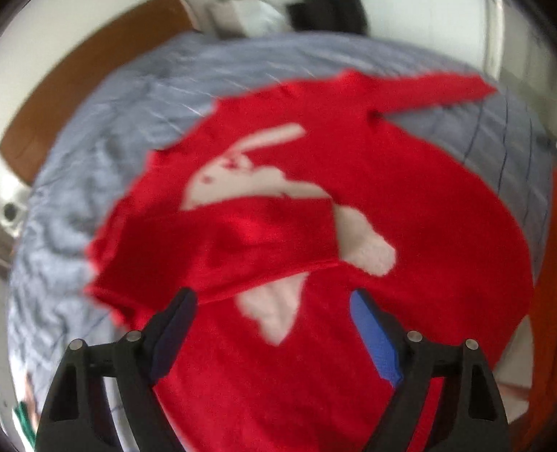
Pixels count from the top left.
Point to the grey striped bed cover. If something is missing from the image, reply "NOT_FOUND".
x=104, y=110
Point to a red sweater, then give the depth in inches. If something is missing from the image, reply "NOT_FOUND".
x=401, y=215, 5.9 in
